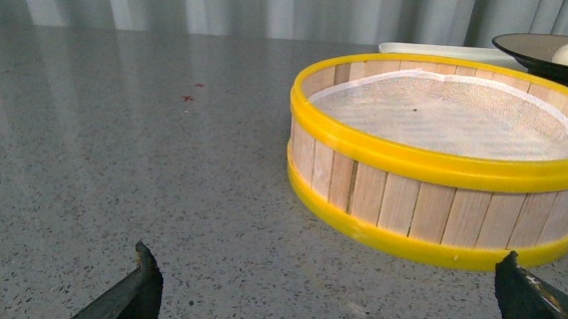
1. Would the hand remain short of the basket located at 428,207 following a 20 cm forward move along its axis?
no
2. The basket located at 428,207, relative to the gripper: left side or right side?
right
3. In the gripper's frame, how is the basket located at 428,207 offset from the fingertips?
right by 6.4 cm, down by 4.2 cm, forward by 9.9 cm
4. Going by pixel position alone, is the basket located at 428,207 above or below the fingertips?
above
